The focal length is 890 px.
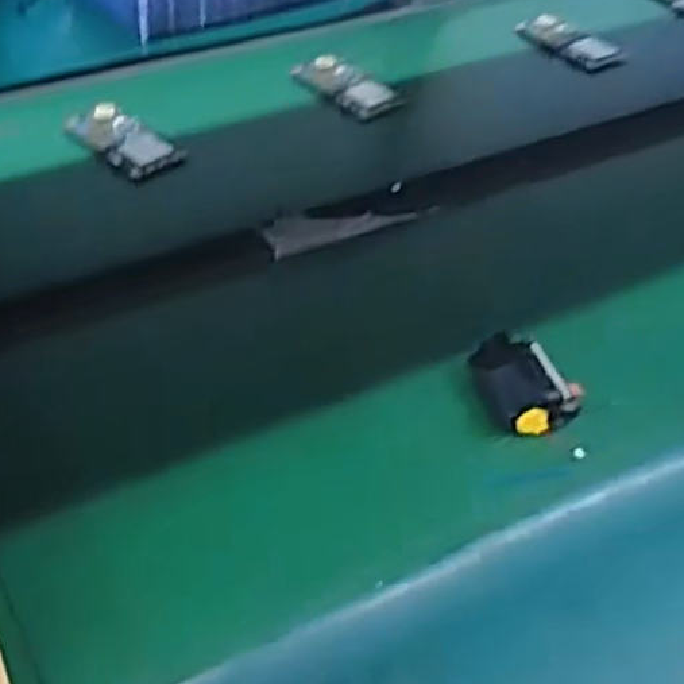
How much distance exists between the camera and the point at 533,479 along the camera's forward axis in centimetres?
62.3

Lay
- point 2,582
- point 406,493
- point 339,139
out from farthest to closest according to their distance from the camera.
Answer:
point 339,139 → point 406,493 → point 2,582

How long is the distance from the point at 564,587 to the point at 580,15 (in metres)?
0.84

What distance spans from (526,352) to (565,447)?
77 mm

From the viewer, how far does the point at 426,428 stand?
645 mm

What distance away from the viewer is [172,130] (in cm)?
87.4

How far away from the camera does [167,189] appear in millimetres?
825

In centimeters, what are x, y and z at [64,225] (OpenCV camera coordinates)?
(-24.3, -10.2, 75.6)

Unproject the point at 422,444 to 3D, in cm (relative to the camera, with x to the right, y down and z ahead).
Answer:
(5.4, 7.1, 63.8)

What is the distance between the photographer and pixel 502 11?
1.19 meters

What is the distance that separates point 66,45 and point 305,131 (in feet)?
1.39

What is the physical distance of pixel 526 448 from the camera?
63.9 centimetres

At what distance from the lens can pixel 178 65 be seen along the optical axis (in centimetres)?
99.6

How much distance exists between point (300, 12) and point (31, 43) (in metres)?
0.34

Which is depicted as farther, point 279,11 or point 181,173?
point 279,11

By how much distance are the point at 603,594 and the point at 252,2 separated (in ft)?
2.62

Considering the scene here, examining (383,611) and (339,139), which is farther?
(339,139)

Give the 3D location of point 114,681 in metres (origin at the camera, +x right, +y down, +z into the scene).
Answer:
(-0.135, 0.202, 0.517)

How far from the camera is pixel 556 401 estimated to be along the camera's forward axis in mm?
640

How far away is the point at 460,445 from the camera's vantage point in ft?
2.09

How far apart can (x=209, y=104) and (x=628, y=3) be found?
0.61m

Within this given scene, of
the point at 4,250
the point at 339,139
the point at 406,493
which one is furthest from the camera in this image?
the point at 339,139
